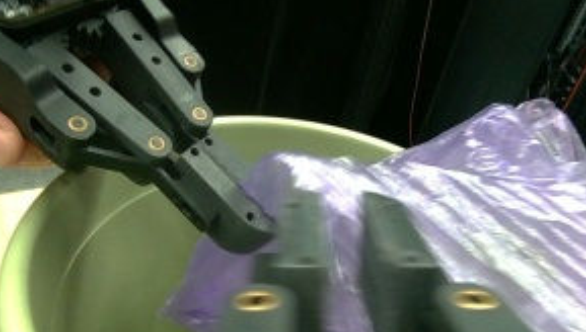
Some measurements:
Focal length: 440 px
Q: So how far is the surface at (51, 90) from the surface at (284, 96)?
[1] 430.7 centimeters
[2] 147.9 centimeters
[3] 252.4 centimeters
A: 2
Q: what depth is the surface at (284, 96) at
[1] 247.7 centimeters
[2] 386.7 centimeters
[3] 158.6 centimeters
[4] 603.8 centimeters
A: 3
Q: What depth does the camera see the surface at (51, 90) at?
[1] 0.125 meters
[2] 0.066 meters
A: 1
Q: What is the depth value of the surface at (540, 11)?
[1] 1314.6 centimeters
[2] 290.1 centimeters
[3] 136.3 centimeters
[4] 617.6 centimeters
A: 3
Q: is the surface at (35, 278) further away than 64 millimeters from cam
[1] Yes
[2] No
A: 1
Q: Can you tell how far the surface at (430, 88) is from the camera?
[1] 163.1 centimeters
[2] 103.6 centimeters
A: 1
